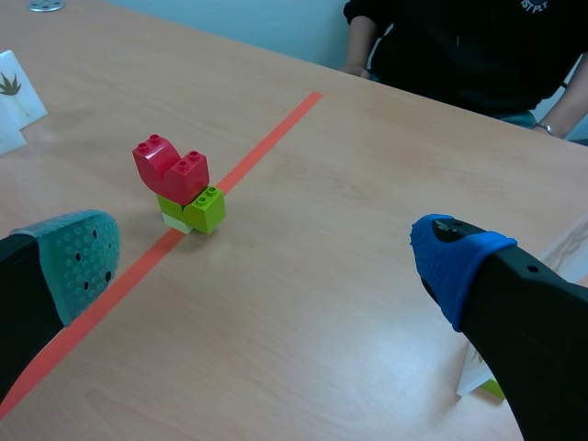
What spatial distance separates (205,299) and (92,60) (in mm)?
556

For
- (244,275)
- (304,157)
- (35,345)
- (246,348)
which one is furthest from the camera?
(304,157)

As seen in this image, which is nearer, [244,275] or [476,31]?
[244,275]

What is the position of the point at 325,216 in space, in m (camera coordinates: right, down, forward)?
(0.031, -0.003, 0.437)

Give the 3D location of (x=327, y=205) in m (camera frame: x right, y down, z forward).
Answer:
(0.035, -0.017, 0.449)

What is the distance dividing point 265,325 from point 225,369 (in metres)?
0.053

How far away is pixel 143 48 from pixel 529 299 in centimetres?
79.5

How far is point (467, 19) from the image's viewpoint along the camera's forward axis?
0.697 m

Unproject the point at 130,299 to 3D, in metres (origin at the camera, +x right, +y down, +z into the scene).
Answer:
(-0.166, 0.079, 0.349)

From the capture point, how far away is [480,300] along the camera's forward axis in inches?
3.42

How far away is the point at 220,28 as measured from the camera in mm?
1083

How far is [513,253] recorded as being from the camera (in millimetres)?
82

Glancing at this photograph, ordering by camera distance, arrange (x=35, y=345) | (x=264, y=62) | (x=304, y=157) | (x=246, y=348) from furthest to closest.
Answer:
(x=264, y=62) > (x=304, y=157) > (x=246, y=348) > (x=35, y=345)

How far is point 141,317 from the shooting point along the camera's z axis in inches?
13.31

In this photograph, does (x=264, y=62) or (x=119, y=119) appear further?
(x=264, y=62)

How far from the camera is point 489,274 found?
0.274 feet

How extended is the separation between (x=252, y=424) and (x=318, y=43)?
1130 millimetres

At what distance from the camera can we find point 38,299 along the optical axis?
0.088 m

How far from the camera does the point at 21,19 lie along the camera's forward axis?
0.742 meters

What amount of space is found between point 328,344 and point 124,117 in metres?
0.451

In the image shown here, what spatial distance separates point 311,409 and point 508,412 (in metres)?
0.169

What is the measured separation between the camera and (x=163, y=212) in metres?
0.396

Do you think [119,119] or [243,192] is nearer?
[243,192]
